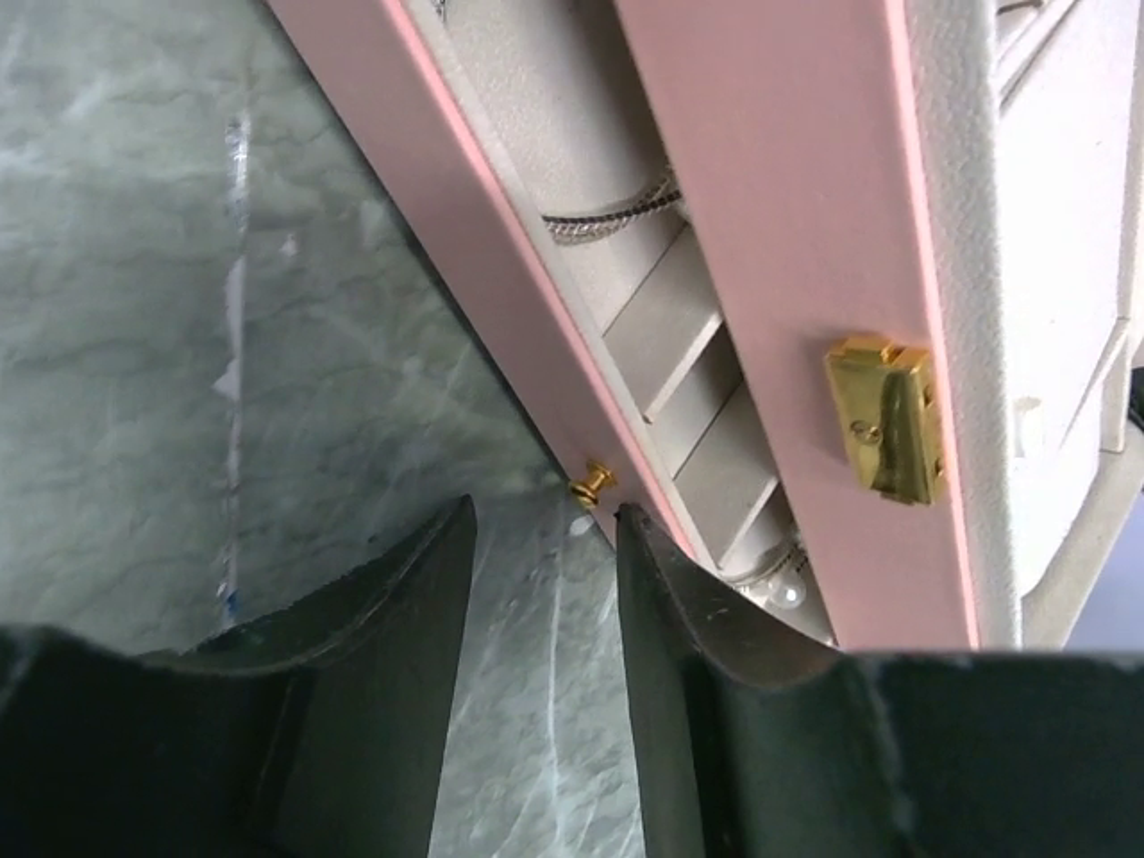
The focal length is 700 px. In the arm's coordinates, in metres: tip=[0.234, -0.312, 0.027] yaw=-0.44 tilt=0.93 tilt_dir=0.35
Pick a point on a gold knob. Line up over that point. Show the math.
Gold knob: pixel (585, 490)
Going straight down, the gripper lands at: (500, 498)
Gap right in the picture ≈ 0.012 m
Gap up in the picture ≈ 0.003 m
Picture right, in the arm's axes = (cos(yaw), sin(yaw)) = (cos(-0.44), sin(-0.44)) = (0.905, -0.426)
Picture up, in the arm's axes = (-sin(yaw), cos(yaw)) = (0.426, 0.905)
Move = gap right × picture right + gap up × picture up = 0.012 × (0.905, -0.426) + 0.003 × (0.426, 0.905) = (0.012, -0.002) m
Goal = tip + move = (0.234, -0.312) + (0.012, -0.002) = (0.246, -0.314) m
Distance to move = √(0.012² + (-0.002)²) = 0.012 m
Lined up before moving (within 0.02 m)? 0.012 < 0.02, so yes
